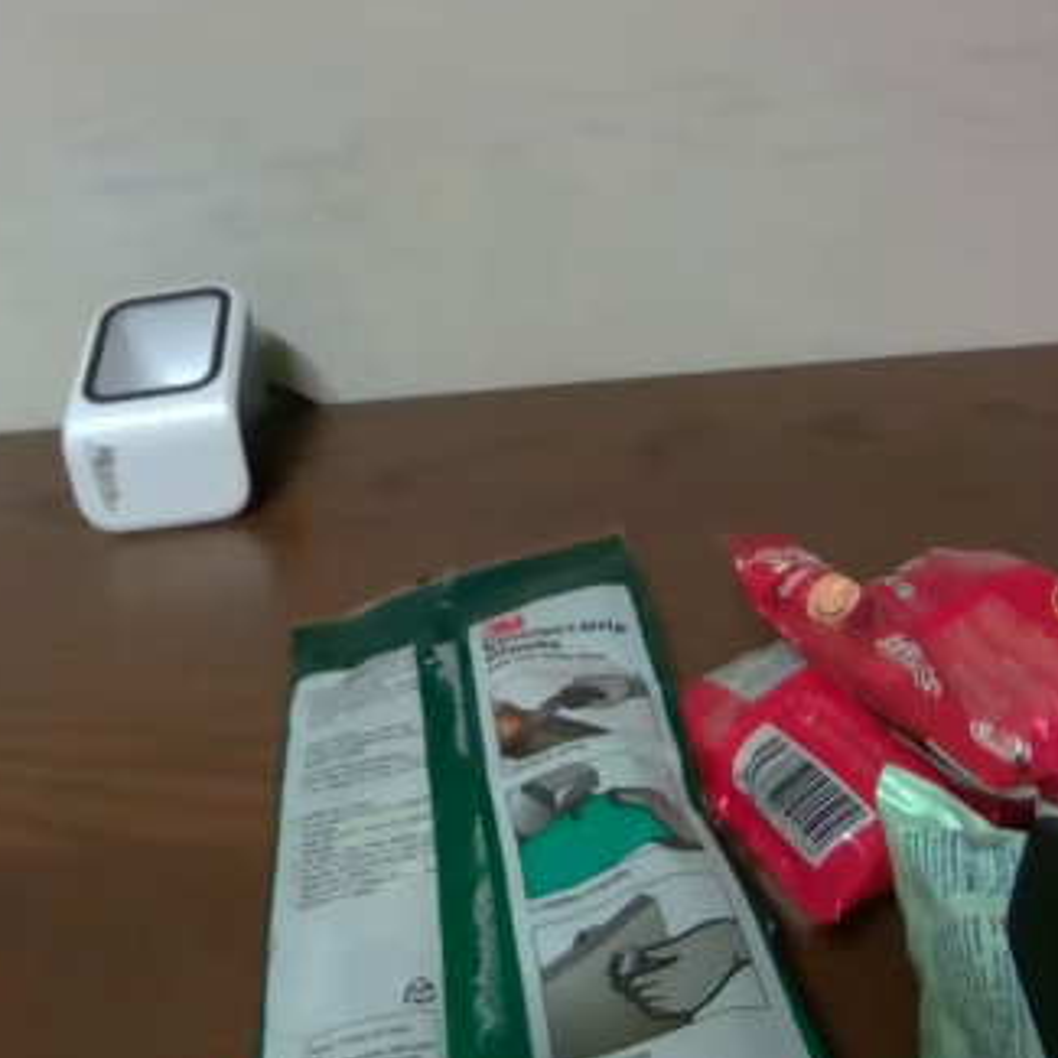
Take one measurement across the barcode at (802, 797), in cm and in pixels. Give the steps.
True size ≈ 3.9 cm
Edges: (746, 741), (845, 840)
Size in pixels = sqrt((845 - 746)^2 + (840 - 741)^2) = 140 px
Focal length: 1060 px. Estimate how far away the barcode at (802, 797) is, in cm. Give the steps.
Distance = focal length * true size / size in pixels = 1060 * 3.9 / 140 = 29.5 cm
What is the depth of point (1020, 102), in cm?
51.4
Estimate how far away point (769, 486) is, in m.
0.475
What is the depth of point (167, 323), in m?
0.546
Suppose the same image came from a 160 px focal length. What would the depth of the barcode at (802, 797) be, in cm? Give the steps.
Distance = focal length * true size / size in pixels = 160 * 3.9 / 140 = 4.5 cm
